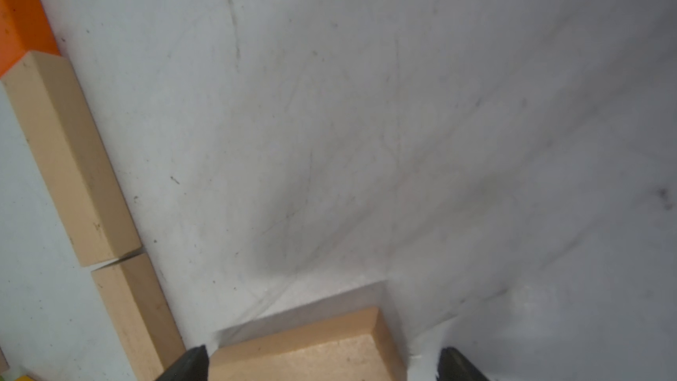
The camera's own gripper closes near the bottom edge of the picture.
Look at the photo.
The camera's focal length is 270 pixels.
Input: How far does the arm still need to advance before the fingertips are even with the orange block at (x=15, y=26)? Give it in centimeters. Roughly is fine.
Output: About 6 centimeters.
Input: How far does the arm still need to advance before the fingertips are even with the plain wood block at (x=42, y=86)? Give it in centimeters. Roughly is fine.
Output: About 6 centimeters.
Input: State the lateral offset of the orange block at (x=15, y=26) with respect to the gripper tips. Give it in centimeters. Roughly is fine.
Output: 13 centimeters to the left.
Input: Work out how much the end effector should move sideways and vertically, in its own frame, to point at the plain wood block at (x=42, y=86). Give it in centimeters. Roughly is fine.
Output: 12 centimeters to the left and 8 centimeters up.
